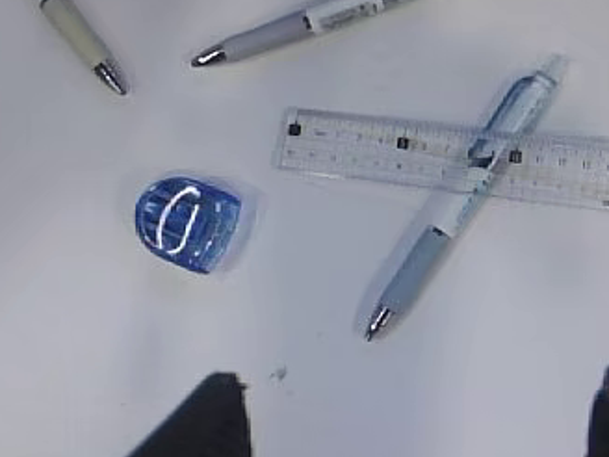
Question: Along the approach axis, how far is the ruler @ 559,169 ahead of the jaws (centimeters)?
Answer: 26.3 centimeters

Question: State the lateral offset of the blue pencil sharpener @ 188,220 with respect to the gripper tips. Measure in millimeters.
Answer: 90 millimeters left

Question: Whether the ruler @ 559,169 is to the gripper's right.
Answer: Yes

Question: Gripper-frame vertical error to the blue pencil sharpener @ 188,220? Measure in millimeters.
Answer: 91 millimeters down

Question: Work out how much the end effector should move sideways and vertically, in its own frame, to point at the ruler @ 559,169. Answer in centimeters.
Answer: 6.8 centimeters right and 7.6 centimeters down

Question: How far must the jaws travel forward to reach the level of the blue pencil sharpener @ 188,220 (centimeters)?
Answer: 24.9 centimeters

